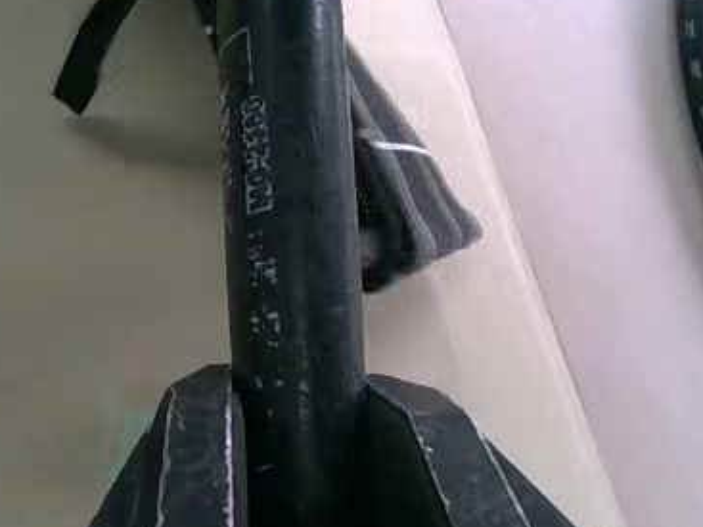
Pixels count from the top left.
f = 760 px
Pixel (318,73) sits 9.8 cm from the camera.
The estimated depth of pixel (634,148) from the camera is 36.3 cm.
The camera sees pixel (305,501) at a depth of 8.1 cm.
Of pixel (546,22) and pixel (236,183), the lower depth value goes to pixel (236,183).
